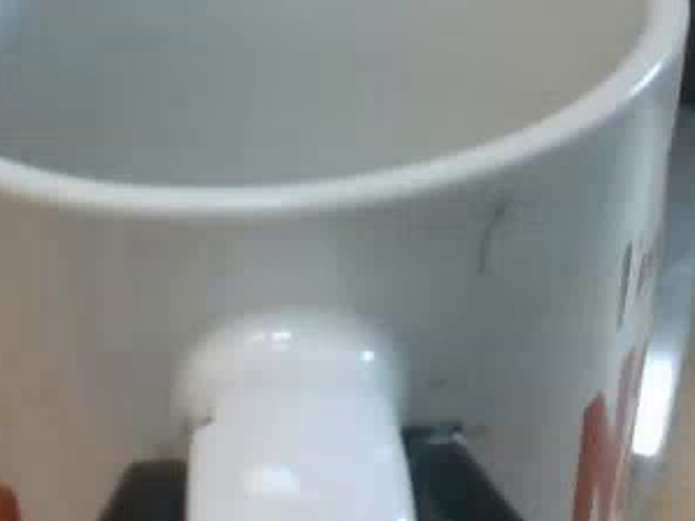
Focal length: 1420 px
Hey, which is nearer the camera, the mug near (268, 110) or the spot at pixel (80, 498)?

the spot at pixel (80, 498)

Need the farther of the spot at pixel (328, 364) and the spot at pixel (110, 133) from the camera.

the spot at pixel (110, 133)

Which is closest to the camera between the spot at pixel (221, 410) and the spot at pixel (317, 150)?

the spot at pixel (221, 410)

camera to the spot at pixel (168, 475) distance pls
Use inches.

4.0 inches

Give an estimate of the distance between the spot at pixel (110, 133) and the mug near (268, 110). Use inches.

0.8 inches

